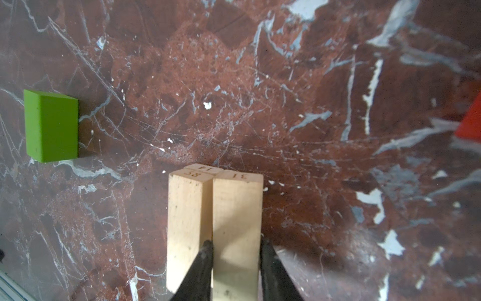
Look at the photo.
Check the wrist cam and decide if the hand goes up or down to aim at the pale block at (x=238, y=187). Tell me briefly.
Up, toward the pale block at (x=238, y=187).

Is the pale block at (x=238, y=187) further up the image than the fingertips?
Yes.

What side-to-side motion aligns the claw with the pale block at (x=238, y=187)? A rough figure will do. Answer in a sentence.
My estimate is 3 millimeters right.

